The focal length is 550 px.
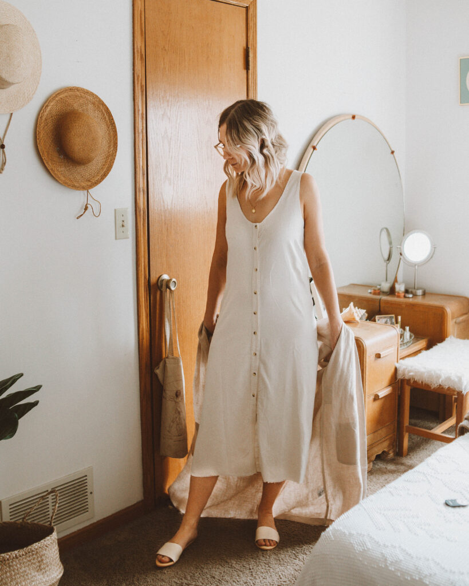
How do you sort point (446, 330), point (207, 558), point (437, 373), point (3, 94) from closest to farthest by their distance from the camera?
point (3, 94) → point (207, 558) → point (437, 373) → point (446, 330)

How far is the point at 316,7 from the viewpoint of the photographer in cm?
269

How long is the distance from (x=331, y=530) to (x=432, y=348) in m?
1.84

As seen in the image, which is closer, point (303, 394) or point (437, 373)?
point (303, 394)

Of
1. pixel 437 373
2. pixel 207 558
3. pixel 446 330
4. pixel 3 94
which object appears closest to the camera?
pixel 3 94

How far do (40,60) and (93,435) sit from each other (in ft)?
4.15

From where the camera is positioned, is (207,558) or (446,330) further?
(446,330)

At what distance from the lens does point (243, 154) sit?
174 centimetres

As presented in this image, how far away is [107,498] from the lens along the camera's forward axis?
6.68 ft

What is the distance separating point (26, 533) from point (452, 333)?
7.61ft

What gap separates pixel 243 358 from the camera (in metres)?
1.83

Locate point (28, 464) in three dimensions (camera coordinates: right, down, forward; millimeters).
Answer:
(-670, 559, 1780)

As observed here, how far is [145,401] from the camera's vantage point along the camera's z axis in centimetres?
212

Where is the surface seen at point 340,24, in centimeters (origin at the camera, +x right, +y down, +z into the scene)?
(55, -140, 285)

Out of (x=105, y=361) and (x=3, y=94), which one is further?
(x=105, y=361)

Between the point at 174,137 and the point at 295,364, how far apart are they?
100 centimetres

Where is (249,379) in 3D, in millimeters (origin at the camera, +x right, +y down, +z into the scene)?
(52, 290, 1839)

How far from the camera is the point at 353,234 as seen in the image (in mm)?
2992

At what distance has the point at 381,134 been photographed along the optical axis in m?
3.15

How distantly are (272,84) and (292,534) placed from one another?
6.30ft

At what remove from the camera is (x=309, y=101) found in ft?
8.87

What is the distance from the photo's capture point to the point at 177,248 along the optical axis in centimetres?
219

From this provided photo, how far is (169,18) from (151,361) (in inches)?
51.8
